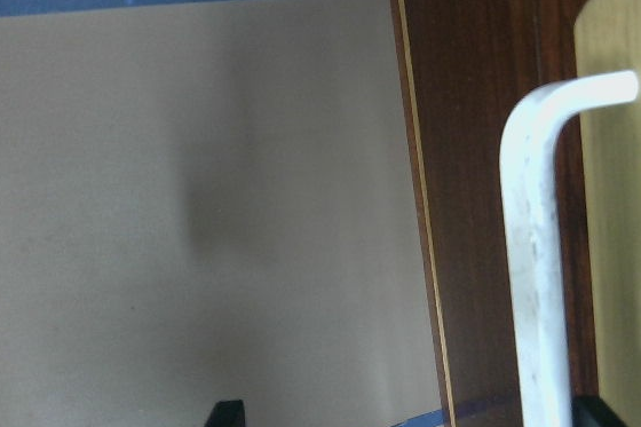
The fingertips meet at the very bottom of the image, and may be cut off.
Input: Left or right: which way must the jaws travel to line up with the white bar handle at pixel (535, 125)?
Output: Right
